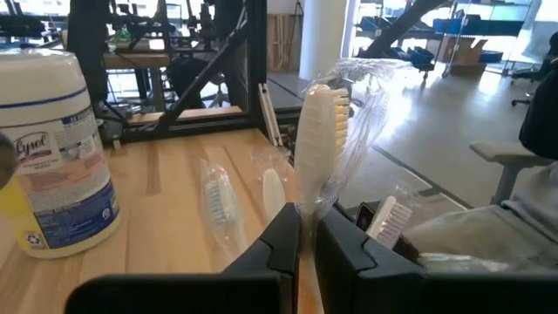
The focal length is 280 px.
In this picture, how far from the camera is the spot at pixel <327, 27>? 4.04 m from the camera.
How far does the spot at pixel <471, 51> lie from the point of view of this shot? Estimated at 4.90 m.
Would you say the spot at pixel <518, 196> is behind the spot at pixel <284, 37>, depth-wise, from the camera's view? No.
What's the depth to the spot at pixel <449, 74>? Approximately 5.22 m.
